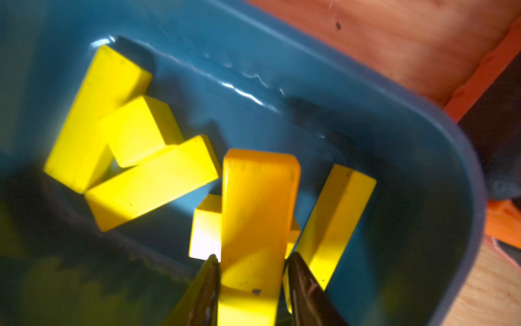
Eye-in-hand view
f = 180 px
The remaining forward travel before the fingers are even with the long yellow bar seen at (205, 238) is 1.4 centimeters.
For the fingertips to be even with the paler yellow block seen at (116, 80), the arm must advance 6.1 centimeters.
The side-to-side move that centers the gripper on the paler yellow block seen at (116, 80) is 8.9 centimeters to the left.
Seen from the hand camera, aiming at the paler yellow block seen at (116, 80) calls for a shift up.
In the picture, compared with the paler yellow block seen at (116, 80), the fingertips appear lower.
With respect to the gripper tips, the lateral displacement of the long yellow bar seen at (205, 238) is 3.0 centimeters to the left.
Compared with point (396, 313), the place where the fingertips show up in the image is higher.
